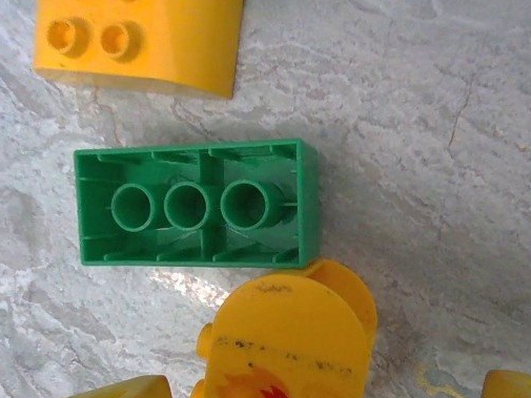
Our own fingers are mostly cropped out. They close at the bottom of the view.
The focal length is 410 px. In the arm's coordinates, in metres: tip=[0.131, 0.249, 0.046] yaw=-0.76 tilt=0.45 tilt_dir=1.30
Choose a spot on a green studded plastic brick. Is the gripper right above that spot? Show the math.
Green studded plastic brick: at (231, 204)
Spot straight below the gripper: (328, 393)
Error right in the image ≈ -0.027 m
Error up in the image ≈ 0.045 m
Image right, in the arm's axes = (cos(yaw), sin(yaw)) = (cos(-0.76), sin(-0.76)) = (0.725, -0.689)
Image up, in the arm's axes = (-sin(yaw), cos(yaw)) = (0.689, 0.725)
Move = error right × image right + error up × image up = -0.027 × (0.725, -0.689) + 0.045 × (0.689, 0.725) = (0.011, 0.051) m
Target = tip + move = (0.131, 0.249) + (0.011, 0.051) = (0.142, 0.300) m
Length of the move = √(0.011² + 0.051²) = 0.052 m
Lined up (within 0.02 m)? 0.052 ≥ 0.02, so no
